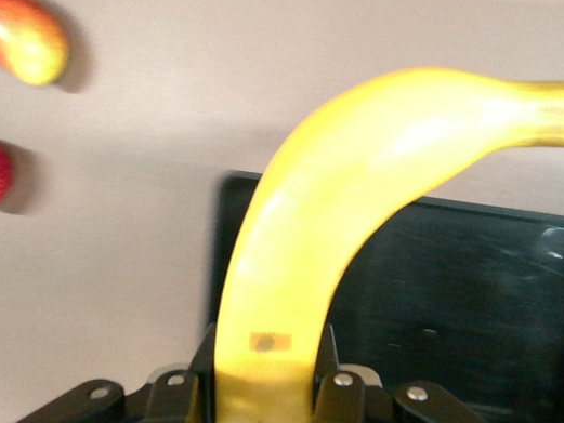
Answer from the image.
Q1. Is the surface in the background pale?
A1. Yes, it is pale.

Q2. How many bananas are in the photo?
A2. There is one banana.

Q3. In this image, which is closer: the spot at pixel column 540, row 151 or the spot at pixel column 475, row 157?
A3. spot at pixel column 475, row 157

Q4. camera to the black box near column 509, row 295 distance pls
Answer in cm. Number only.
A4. 32.5

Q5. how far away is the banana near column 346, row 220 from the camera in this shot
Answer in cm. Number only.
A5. 11.4

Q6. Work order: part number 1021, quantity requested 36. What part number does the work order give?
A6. The work order gives part number 1021.

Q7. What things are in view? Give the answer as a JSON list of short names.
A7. ["banana", "black tray-like object", "red and yellow fruit", "red object at the left edge", "black gripper"]

